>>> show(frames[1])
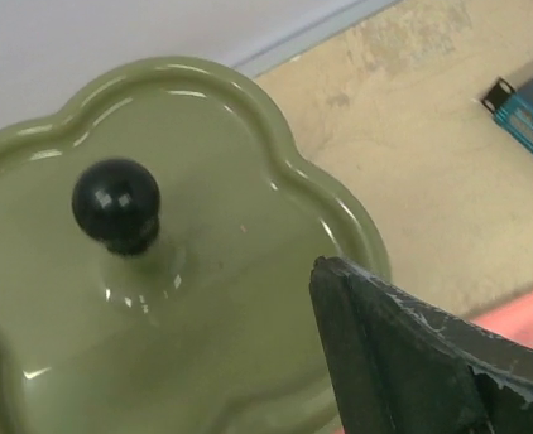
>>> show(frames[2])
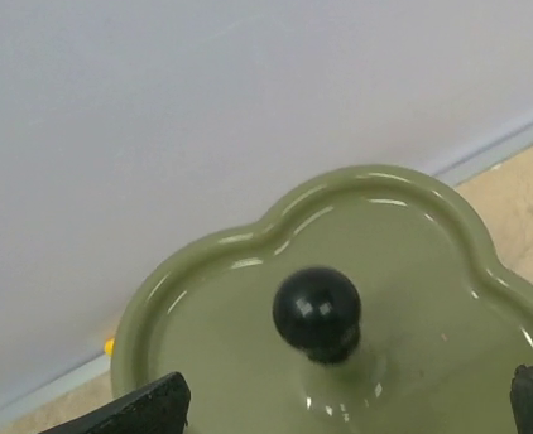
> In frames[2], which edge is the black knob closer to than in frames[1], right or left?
right
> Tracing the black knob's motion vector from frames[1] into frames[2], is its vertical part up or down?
down
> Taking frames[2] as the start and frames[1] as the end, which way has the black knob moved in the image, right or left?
left
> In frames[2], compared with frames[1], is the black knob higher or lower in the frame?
lower
